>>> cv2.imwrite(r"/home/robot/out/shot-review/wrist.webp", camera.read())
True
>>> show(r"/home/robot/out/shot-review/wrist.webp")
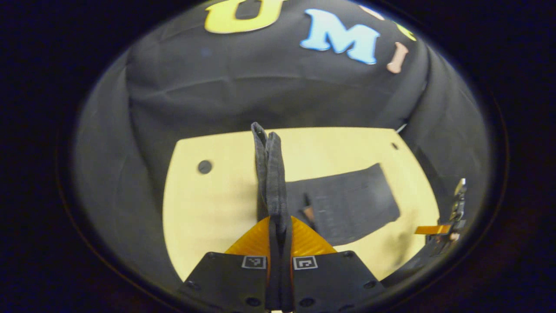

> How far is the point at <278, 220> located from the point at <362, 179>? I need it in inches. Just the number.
14.5
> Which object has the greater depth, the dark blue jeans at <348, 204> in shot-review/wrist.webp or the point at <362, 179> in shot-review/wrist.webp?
point at <362, 179> in shot-review/wrist.webp
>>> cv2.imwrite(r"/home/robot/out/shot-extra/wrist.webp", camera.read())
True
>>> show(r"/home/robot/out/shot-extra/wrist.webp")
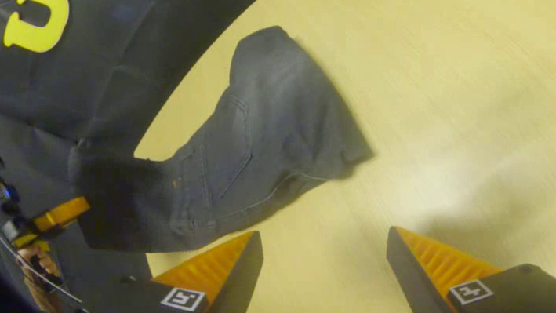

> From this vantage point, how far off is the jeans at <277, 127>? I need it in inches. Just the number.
9.6
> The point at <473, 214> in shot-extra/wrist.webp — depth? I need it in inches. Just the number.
5.8
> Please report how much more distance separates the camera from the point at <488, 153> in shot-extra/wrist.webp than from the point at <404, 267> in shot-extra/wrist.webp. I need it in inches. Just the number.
1.5
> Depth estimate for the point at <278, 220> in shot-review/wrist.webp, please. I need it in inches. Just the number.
4.6
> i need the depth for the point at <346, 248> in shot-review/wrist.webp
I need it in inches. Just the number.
9.8
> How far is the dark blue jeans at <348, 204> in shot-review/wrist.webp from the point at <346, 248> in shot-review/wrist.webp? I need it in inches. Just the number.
5.6
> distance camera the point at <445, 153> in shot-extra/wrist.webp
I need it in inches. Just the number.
6.9
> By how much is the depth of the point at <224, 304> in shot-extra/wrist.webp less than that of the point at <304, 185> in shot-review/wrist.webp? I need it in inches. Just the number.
10.9
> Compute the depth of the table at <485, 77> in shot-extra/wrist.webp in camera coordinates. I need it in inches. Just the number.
6.0
